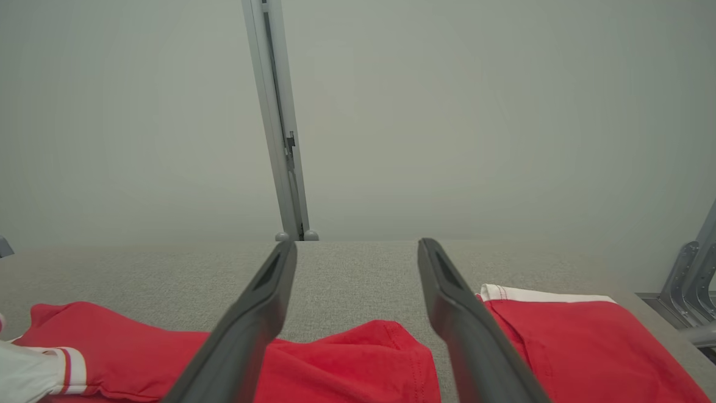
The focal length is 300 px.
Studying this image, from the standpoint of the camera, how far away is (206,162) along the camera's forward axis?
0.74 metres

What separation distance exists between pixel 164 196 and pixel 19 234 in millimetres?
580

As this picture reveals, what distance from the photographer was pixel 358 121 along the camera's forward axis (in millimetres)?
683

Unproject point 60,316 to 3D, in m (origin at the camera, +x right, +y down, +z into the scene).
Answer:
(-0.304, 0.117, 0.283)

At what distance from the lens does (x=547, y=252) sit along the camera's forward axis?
0.45 metres

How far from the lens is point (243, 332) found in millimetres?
65

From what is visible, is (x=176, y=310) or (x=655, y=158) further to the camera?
(x=655, y=158)

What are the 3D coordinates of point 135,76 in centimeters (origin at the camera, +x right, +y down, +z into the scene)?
(-50.0, -28.1, 67.3)

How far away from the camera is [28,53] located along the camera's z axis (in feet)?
2.18

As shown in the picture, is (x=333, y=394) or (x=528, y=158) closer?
(x=333, y=394)

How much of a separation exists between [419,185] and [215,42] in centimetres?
53.6

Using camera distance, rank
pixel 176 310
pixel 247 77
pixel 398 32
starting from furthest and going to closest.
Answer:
pixel 247 77, pixel 398 32, pixel 176 310

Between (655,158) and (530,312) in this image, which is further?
(655,158)

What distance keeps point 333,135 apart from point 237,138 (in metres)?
0.23

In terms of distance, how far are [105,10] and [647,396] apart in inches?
39.72

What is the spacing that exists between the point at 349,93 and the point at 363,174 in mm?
181

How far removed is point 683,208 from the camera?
67.3 centimetres

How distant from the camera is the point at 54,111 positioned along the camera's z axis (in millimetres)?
718

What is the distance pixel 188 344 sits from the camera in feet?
0.78

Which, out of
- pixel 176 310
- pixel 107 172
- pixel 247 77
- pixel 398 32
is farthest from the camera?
pixel 107 172

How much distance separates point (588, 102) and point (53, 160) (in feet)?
4.23

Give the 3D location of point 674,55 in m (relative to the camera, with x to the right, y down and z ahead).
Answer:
(0.602, -0.279, 0.569)

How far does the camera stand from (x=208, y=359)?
58mm
